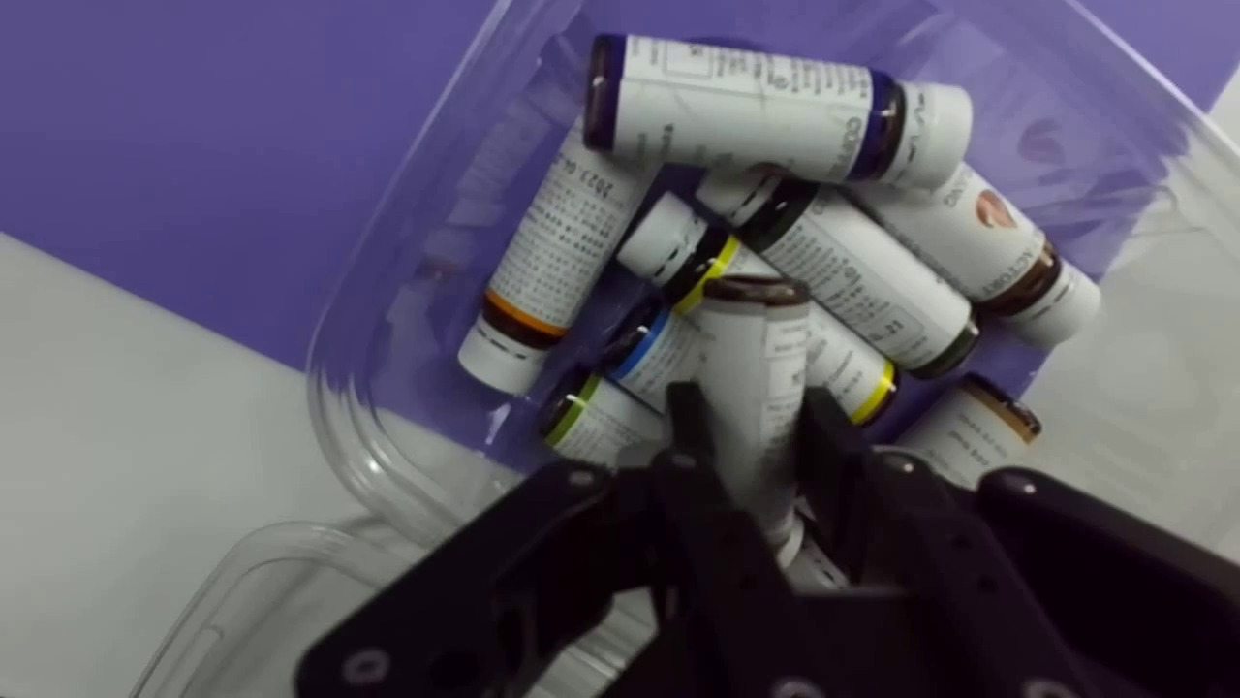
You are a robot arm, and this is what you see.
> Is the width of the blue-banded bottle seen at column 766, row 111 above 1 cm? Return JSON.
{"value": true}
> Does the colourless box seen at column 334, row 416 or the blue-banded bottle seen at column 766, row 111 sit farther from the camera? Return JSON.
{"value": "colourless box"}
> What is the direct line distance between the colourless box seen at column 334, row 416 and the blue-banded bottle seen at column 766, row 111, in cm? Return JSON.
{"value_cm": 14.6}
